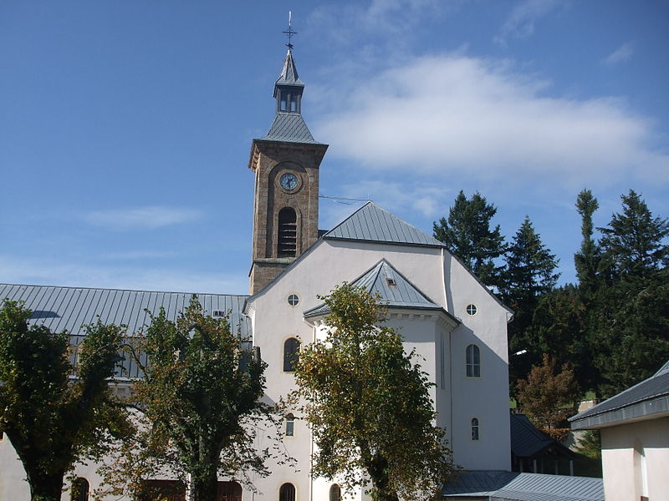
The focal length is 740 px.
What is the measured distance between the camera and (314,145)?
147ft

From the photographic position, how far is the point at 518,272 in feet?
199

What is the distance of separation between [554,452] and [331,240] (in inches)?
663

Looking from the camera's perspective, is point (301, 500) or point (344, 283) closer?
point (344, 283)

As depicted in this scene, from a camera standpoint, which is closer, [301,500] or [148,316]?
[301,500]

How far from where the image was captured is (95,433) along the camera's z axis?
23.5 meters

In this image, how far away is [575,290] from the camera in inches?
2899

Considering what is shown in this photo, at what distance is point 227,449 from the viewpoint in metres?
24.0

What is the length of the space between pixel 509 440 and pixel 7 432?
22906 mm

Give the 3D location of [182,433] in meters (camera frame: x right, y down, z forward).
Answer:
(-4.60, 5.56, 22.45)

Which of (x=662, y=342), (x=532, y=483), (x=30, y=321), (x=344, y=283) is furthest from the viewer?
(x=662, y=342)

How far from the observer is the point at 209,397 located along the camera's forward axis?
22203 millimetres

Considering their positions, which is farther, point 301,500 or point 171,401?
point 301,500

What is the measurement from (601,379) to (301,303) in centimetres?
3010

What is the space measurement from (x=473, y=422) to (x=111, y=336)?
18875 millimetres

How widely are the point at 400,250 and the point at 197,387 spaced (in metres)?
17.1

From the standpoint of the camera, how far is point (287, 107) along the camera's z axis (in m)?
48.4

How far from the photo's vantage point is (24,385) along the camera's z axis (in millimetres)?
21328

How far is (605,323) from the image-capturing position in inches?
2142

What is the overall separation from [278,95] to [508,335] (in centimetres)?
2549

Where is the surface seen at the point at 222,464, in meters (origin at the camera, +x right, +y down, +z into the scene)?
(-3.39, 6.47, 22.36)

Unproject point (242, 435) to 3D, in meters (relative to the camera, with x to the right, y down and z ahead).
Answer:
(-2.88, 5.83, 23.36)

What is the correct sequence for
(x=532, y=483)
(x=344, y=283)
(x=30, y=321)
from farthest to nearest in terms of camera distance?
(x=30, y=321)
(x=532, y=483)
(x=344, y=283)
